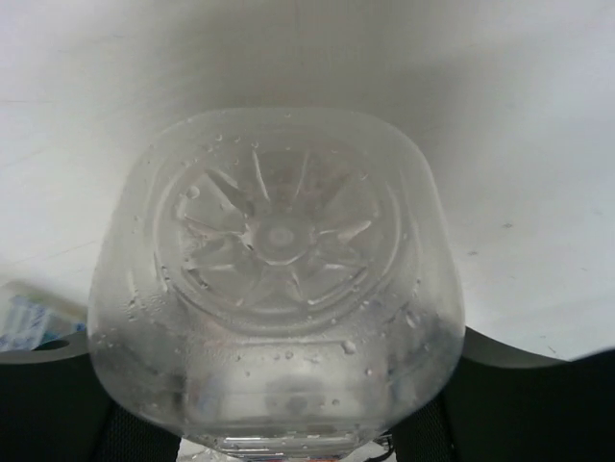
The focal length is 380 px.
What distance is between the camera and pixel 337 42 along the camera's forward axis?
0.11 meters

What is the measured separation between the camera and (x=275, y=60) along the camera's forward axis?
11.0cm

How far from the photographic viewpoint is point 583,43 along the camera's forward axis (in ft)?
0.37

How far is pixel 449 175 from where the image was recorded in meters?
0.15

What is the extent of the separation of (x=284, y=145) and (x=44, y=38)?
0.07m

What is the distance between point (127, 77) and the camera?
0.361 ft

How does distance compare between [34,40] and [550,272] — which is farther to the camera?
[550,272]

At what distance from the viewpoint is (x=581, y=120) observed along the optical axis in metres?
0.13

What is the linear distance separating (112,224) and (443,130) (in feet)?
0.41

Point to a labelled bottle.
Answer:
(279, 279)

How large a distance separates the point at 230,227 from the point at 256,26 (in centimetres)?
6.4

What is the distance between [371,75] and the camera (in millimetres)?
115

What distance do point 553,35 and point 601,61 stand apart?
0.070 feet

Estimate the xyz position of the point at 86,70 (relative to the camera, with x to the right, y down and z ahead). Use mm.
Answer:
(-64, -48, 108)

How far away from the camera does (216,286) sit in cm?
12.1

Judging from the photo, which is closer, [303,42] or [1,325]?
[303,42]

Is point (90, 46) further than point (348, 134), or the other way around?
point (348, 134)

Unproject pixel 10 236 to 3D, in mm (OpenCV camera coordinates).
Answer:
(-125, 0, 156)
